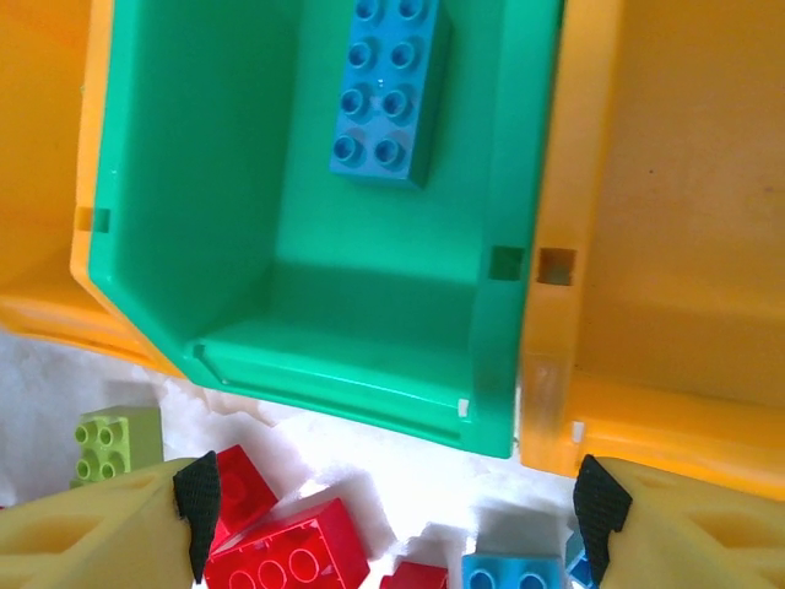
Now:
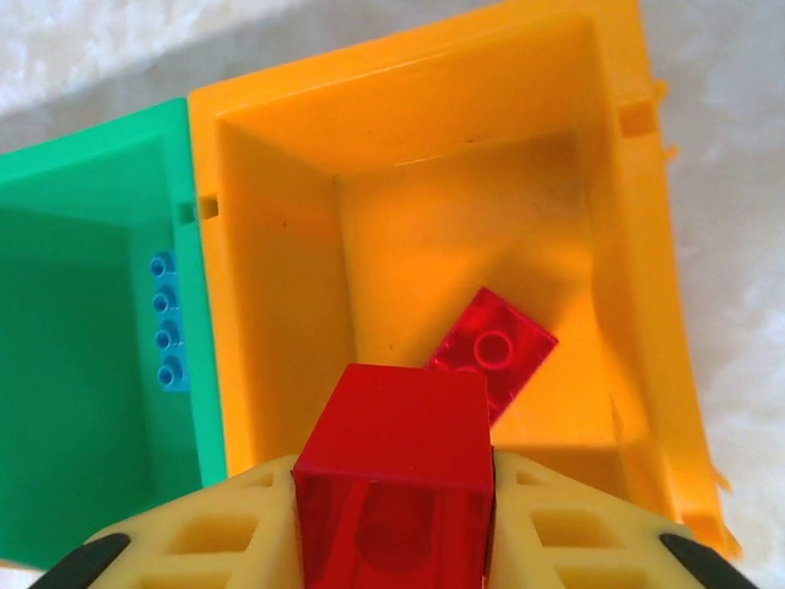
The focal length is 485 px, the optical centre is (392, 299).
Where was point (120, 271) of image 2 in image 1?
[292, 27]
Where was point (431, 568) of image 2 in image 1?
moved
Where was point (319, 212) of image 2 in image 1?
out of view
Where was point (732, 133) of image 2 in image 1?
out of view
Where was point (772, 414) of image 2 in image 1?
out of view
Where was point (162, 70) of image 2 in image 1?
out of view
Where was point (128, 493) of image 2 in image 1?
[249, 293]
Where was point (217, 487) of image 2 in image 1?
on the gripper
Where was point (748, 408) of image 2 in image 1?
out of view
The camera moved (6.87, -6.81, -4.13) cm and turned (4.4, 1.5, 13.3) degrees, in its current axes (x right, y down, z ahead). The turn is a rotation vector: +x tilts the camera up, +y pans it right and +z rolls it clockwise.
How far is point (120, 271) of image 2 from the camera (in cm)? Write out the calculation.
In image 1: (292, 27)
Lens distortion: small
With the camera's turn undone = (292, 27) rotated by (-4.4, -1.5, -13.3) degrees = (229, 102)
Shift in y = 102 - 271 = -169 px
Pixels from centre = 102 - 299 = -197 px
Depth = (focal length * move down - pixels from centre * move ahead) / shift = (485 * (-6.81) - (-197) * (-4.13)) / (-169) = (-3302.85 - 813.61) / (-169) = -4116.46 / (-169) = 24.4 cm
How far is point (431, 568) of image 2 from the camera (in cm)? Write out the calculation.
In image 1: it moved, so can't triangulate
Estimated depth: about 7.9 cm
